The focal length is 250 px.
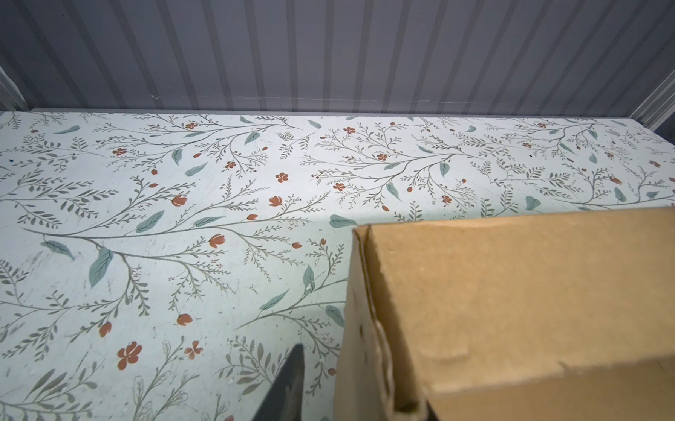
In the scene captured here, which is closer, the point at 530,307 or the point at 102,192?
the point at 530,307

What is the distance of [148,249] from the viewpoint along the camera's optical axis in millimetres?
249

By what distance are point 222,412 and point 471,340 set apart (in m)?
0.184

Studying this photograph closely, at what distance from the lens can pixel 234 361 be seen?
194 millimetres

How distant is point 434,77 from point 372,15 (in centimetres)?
15.2

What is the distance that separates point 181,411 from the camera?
17.3 centimetres

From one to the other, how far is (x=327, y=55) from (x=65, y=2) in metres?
0.344

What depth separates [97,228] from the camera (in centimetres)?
26.0

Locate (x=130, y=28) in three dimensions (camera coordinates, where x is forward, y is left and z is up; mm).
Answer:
(362, 289, 238)

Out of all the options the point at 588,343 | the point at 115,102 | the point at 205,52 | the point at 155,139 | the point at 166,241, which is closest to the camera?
the point at 588,343

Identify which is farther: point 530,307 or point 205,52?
point 205,52

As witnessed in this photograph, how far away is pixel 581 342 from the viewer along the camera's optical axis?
7.0cm

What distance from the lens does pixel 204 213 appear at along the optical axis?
11.05 inches

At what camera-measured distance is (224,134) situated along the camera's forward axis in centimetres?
37.6

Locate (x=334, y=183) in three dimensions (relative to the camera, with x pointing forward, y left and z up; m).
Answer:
(0.328, 0.003, 0.033)

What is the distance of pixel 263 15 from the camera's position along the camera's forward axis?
1.207ft

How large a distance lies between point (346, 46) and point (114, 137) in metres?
0.356

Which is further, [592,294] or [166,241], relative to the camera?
[166,241]

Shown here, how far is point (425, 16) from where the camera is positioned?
0.389 meters

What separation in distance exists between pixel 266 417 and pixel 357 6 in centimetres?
45.2

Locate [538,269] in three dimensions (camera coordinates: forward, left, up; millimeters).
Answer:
(83, -67, -19)

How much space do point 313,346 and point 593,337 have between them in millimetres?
176

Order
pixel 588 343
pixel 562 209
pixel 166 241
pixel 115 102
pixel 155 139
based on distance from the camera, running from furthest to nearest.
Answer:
1. pixel 115 102
2. pixel 155 139
3. pixel 562 209
4. pixel 166 241
5. pixel 588 343
